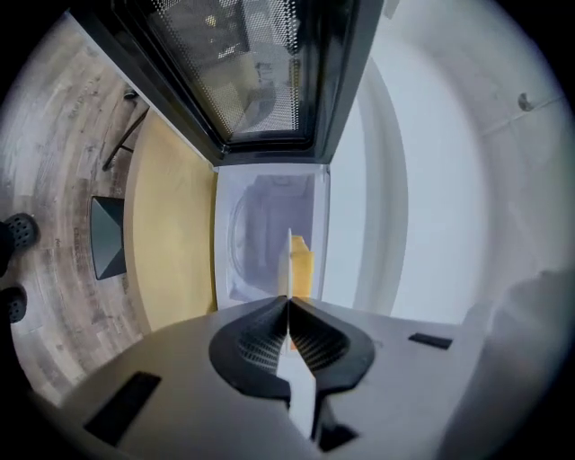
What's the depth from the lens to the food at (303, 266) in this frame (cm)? 11.8 cm
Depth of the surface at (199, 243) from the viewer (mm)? 257 mm
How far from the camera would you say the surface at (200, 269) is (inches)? 10.1 in
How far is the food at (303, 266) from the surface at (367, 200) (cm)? 78.8 cm
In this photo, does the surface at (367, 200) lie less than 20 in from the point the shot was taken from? no
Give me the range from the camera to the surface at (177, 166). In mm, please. 181 mm
